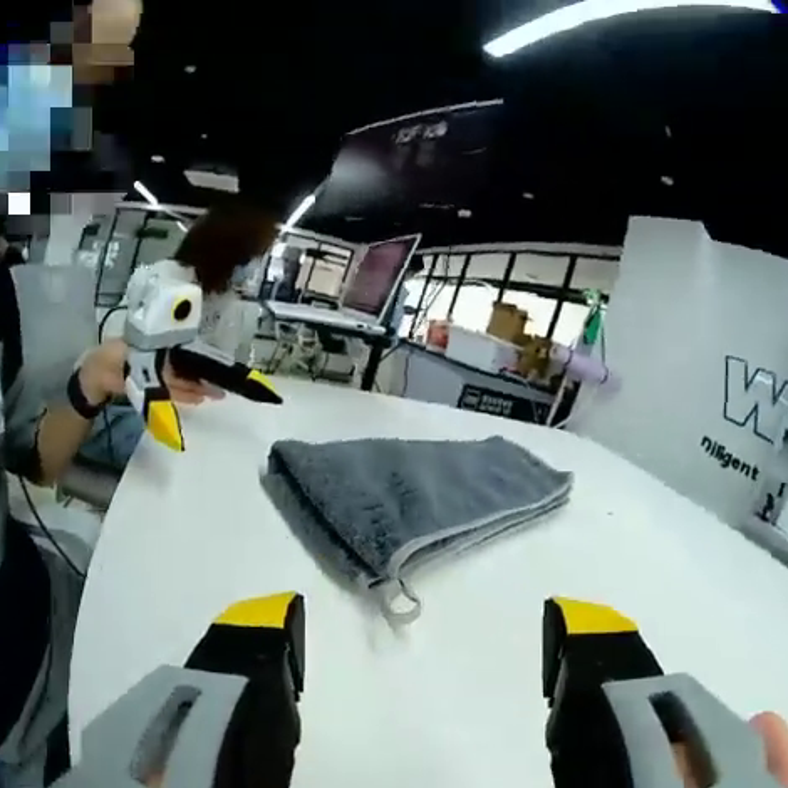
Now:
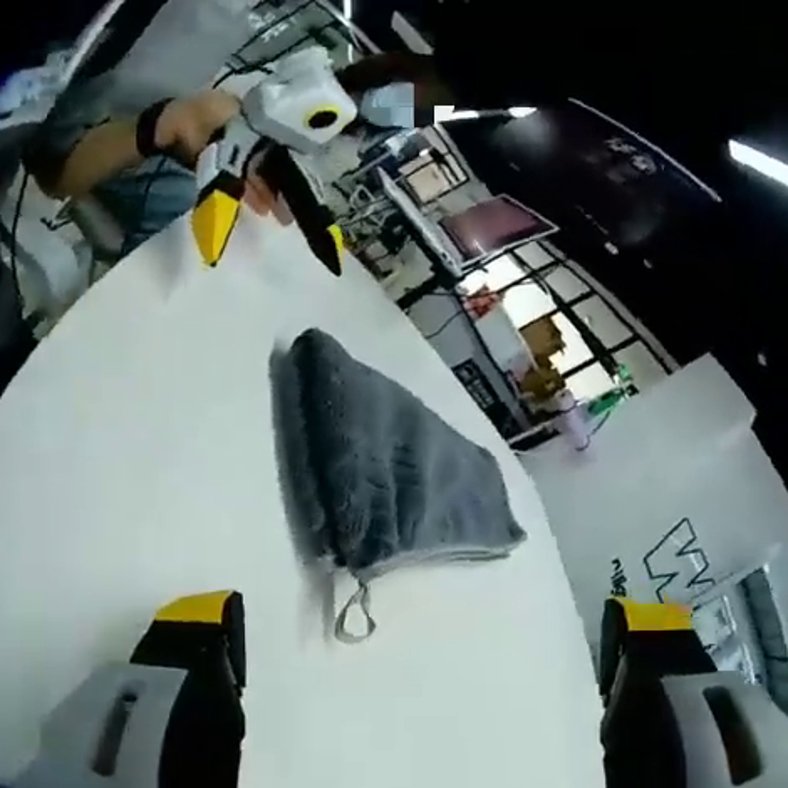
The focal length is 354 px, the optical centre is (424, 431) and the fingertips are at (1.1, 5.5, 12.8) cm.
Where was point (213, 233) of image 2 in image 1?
[168, 429]
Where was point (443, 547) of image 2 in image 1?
[473, 523]
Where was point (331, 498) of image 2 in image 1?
[342, 537]
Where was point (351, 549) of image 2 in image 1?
[371, 559]
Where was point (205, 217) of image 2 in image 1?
[155, 423]
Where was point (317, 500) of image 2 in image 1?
[333, 544]
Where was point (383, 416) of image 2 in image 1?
[361, 465]
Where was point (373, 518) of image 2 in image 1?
[377, 529]
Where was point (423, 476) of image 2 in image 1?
[417, 484]
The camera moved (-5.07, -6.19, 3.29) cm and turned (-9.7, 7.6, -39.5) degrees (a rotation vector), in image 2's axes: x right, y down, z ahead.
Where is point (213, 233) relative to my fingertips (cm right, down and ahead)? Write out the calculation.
In image 1: (168, 429)
Lens distortion: too large to triangulate
Depth by eye ≈ 15.7 cm
Right of the camera ≈ -12.4 cm
Down from the camera ≈ -11.7 cm
Offset = (right, down, depth) - fingertips = (-12.4, -11.7, 15.7) - (1.1, 5.5, 12.8) = (-13.5, -17.2, 2.9) cm
Between the fingers? no
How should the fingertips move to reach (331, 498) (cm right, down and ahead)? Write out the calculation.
In image 1: (342, 537)
Lens distortion: small
Corrected for the turn = (342, 537) rotated by (9.7, -7.6, 39.5) degrees = (265, 389)
Shift in y = 389 - 498 = -109 px
Pixels from centre = 389 - 431 = -42 px
Depth = (focal length × move down - pixels from centre × move ahead) / shift = (354 × (-6.19) - (-42) × 3.29) / (-109) = (-2191.26 - (-138.18)) / (-109) = -2053.08 / (-109) = 18.8 cm
Right of the camera ≈ -5.2 cm
Down from the camera ≈ 3.7 cm
Offset = (right, down, depth) - fingertips = (-5.2, 3.7, 18.8) - (1.1, 5.5, 12.8) = (-6.3, -1.8, 6.0) cm
Between the fingers? no
